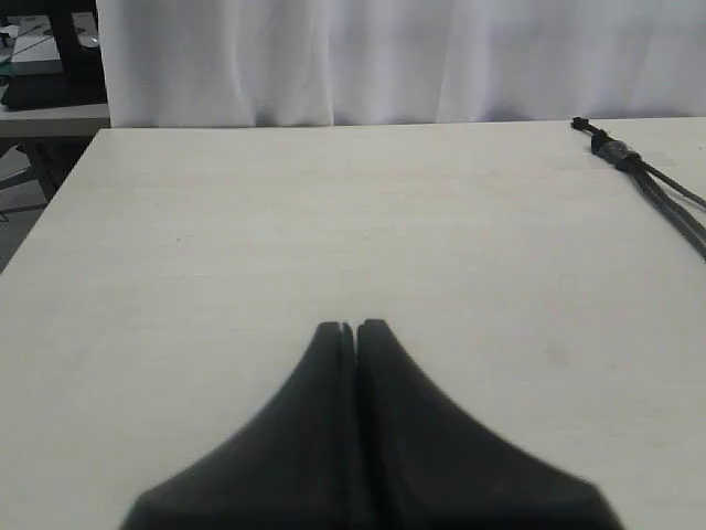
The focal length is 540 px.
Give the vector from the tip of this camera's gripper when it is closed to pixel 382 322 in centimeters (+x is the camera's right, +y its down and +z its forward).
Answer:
(2.0, 2.6, 26.2)

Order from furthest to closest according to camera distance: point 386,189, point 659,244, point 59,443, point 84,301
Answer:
point 386,189, point 659,244, point 84,301, point 59,443

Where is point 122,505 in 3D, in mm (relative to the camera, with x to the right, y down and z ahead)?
(-114, 132, 273)

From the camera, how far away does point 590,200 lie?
52.8cm

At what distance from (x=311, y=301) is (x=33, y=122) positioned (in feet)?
1.62

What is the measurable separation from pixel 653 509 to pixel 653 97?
0.57 m

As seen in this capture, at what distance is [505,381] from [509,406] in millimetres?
20

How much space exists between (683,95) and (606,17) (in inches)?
6.25

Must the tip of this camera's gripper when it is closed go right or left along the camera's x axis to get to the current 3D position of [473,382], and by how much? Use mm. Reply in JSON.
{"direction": "right", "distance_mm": 75}

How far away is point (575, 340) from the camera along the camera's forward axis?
1.222 ft

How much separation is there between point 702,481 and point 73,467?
0.33 metres

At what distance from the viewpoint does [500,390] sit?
0.34 meters

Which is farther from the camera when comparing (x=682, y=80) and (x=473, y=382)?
(x=682, y=80)

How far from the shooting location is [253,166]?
57.9 centimetres

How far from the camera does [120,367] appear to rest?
34.8cm

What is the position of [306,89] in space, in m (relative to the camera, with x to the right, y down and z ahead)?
(-0.052, -0.176, 0.636)

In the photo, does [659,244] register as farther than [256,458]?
Yes

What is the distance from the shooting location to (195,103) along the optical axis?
2.102 feet

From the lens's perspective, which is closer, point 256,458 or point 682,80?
point 256,458

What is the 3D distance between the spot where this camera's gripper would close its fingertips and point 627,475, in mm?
242

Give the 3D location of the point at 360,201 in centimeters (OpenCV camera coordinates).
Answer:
(0.9, -3.7, 52.2)

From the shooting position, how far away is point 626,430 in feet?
1.03

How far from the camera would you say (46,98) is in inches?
27.94

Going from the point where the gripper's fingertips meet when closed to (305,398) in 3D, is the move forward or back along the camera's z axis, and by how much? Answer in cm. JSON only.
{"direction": "back", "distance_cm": 3.6}

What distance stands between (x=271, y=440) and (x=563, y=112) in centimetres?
70.7

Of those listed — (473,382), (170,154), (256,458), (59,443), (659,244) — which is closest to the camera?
(256,458)

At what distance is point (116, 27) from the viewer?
59.4 centimetres
